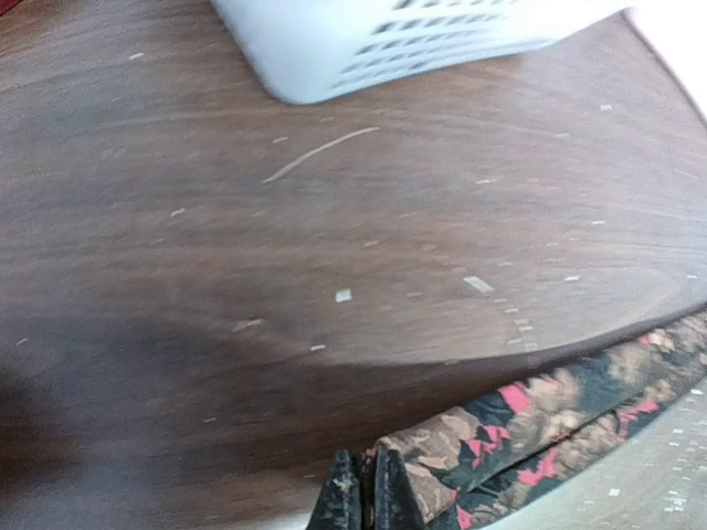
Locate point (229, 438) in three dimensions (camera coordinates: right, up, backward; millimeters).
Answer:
(-48, -58, -117)

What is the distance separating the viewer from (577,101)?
0.700 ft

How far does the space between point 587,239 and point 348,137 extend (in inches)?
5.60

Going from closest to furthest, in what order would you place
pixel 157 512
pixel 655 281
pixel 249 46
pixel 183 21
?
1. pixel 157 512
2. pixel 249 46
3. pixel 183 21
4. pixel 655 281

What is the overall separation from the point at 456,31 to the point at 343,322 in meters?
0.12

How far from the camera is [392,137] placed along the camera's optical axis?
0.16 metres

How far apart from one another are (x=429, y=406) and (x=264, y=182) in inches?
4.33

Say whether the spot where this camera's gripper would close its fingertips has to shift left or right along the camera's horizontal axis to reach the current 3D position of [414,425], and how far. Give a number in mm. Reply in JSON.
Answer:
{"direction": "right", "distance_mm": 19}

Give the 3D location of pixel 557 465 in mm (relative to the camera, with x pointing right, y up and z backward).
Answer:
(95, -93, -149)

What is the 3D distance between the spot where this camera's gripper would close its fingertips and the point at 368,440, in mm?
38

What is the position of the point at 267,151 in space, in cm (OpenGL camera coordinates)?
(-3.9, 5.1, -14.3)

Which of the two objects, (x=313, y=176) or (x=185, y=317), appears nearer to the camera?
(x=185, y=317)

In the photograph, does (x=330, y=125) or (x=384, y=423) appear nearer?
(x=384, y=423)

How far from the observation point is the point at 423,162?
0.534 feet

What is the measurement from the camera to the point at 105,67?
13.0cm

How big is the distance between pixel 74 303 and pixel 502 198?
193mm

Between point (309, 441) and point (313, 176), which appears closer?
point (309, 441)

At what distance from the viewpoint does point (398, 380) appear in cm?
13.8

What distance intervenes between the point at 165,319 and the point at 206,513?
0.07 metres

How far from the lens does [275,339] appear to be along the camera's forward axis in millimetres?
129

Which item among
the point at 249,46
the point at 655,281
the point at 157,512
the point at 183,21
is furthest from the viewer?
the point at 655,281

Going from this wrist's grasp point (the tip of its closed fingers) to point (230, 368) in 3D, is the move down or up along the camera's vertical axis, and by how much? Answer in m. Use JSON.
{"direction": "up", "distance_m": 0.019}

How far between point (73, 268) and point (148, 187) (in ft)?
0.14

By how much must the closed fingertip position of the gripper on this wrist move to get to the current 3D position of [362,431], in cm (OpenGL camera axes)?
(-0.1, -0.6, -3.7)

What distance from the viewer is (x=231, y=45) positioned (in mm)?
150

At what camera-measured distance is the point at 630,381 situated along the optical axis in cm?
17.1

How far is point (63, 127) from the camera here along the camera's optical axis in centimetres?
12.0
